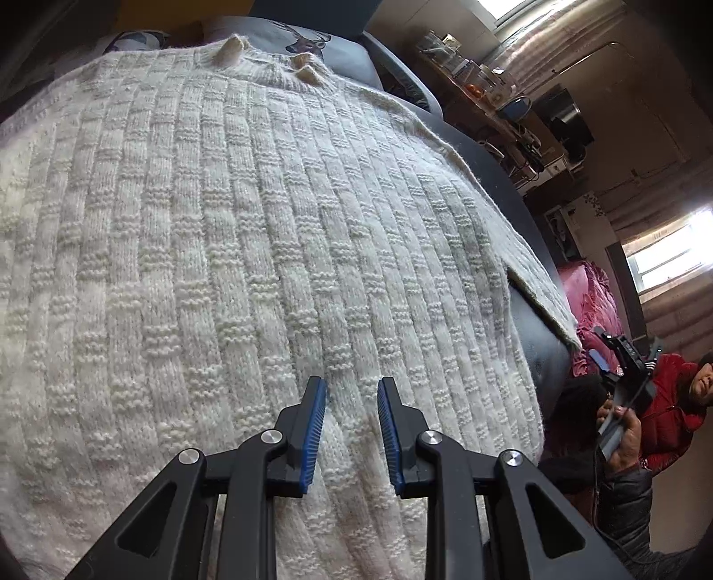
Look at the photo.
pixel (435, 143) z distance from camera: 306 mm
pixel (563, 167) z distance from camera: 1538 mm
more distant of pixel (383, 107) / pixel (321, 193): Pixel (383, 107)
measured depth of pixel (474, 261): 230 mm
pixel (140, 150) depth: 108 mm
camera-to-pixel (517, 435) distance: 194 mm
